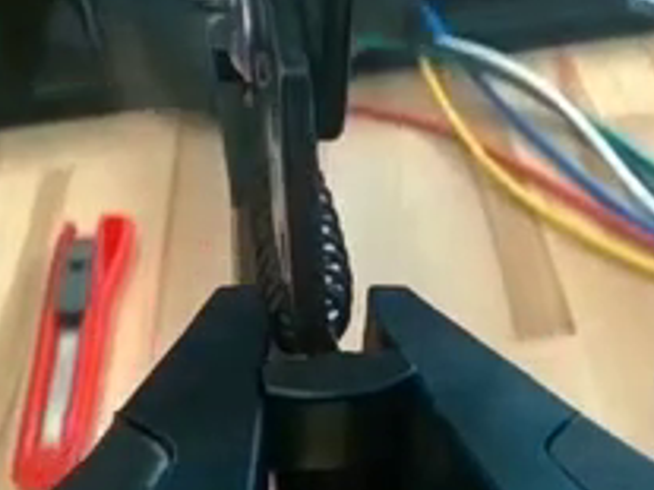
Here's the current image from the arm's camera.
Operator: The surface at (412, 327) is it farther from camera than the surface at (443, 282)? Yes or no?
Robot: No.
Operator: distance from the surface at (52, 308) to the surface at (140, 86)? Tell me briefly.
Robot: ~0.283 meters
Operator: which of the surface at (52, 308) and the surface at (304, 396) does the camera see from farther away
Tell me briefly.
Robot: I'd go with the surface at (52, 308).
Operator: How far is it from the surface at (567, 181) over to the surface at (412, 327)? Tell me briefly.
Robot: About 0.382 meters.
Operator: Distance of the surface at (567, 181) from the lens? Tell me briefly.
Robot: Approximately 0.464 meters.
Operator: Let me know the depth of the surface at (140, 86). Tell me briefly.
Robot: It's 0.169 meters away.
Operator: What's the z-distance of the surface at (646, 248) from the camera? Tell me briefly.
Robot: Estimated at 0.429 meters.
